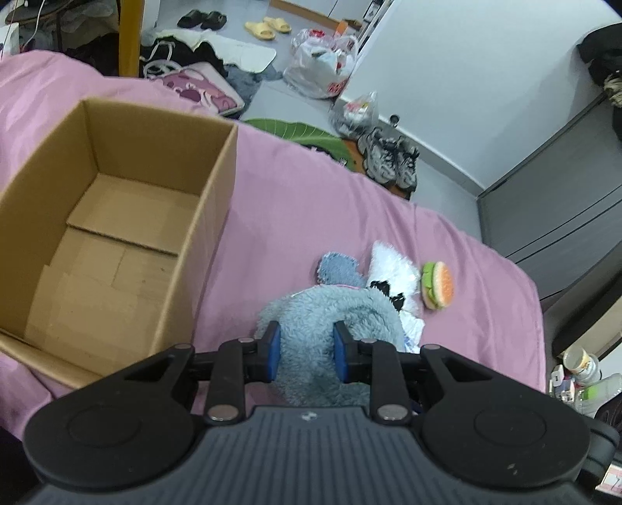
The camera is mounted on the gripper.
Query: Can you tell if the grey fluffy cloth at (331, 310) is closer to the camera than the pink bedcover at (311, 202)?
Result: yep
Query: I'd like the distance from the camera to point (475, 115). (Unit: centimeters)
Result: 102.2 cm
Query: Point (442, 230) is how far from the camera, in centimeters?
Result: 38.3 cm
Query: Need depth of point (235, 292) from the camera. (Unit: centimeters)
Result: 24.8 cm
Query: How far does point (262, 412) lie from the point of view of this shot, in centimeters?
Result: 6.1 cm
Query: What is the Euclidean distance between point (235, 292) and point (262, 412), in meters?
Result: 0.195 m
